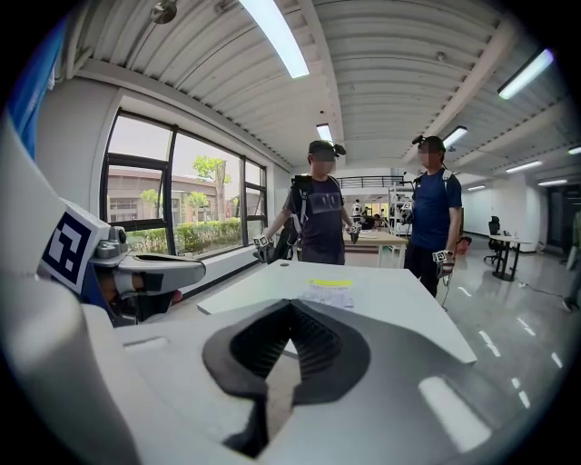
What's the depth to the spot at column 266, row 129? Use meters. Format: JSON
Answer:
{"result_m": 2.39}
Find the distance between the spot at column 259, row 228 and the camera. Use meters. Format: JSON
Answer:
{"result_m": 3.76}
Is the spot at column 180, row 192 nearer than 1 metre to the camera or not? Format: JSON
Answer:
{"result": false}
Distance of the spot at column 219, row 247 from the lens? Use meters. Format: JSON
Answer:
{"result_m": 2.55}
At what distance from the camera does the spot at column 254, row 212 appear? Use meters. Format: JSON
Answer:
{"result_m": 3.55}
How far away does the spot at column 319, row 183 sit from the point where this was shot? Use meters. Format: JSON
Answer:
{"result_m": 0.93}
